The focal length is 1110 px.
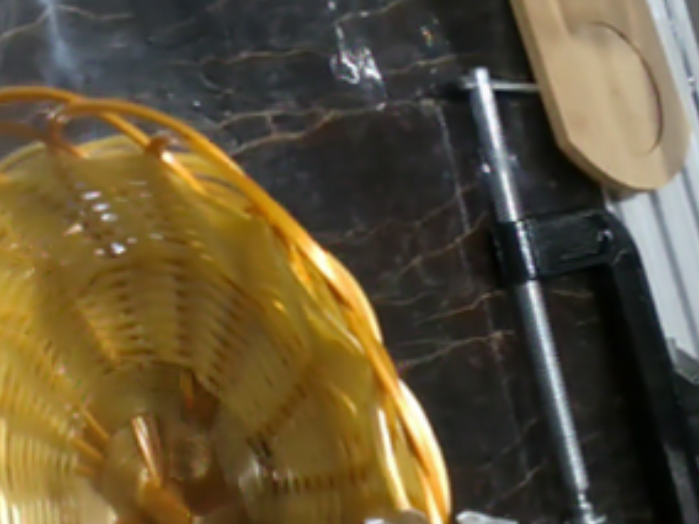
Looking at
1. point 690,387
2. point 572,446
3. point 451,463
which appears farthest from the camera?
point 690,387

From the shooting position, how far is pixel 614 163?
77.1 centimetres

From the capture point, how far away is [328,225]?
0.62m

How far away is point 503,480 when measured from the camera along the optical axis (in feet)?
2.18

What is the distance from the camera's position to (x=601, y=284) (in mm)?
746

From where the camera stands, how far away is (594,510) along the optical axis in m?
0.71

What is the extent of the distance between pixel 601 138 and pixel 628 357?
14.8 cm

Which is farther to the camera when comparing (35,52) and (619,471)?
(619,471)

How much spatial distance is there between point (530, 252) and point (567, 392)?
9.4 cm

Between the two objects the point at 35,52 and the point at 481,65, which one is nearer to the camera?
the point at 35,52

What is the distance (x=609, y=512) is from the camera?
71.7cm

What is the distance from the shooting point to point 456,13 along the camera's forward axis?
725mm

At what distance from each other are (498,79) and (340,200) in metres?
0.17

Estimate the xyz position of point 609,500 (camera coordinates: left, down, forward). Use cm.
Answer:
(-16.3, 15.1, 71.9)

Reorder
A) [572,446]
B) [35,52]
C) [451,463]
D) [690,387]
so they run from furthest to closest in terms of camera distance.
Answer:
[690,387] > [572,446] > [451,463] > [35,52]

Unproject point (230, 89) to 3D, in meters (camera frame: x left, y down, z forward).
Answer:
(0.064, -0.092, 0.593)

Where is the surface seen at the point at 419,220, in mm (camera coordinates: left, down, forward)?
(-41, -25, 664)

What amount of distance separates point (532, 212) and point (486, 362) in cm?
11.1

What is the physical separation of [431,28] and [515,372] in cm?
22.0

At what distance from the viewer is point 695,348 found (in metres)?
0.82

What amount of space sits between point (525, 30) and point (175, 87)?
283 millimetres

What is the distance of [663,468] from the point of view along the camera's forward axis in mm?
738
